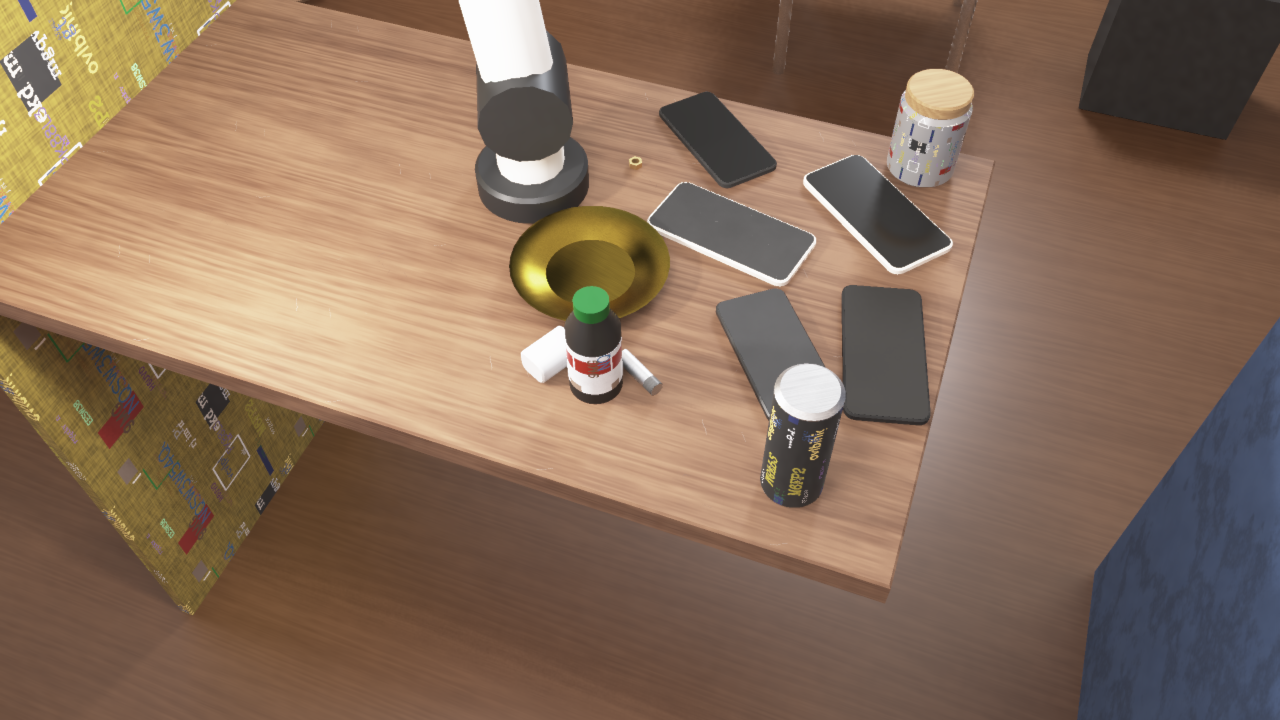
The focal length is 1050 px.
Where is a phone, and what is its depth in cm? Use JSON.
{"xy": [884, 355], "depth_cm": 96.2}
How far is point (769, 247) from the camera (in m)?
1.047
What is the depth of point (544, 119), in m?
0.987
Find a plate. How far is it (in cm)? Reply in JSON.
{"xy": [589, 259], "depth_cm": 104.4}
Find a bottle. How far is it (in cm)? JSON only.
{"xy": [593, 347], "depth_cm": 87.8}
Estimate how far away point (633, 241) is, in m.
1.051
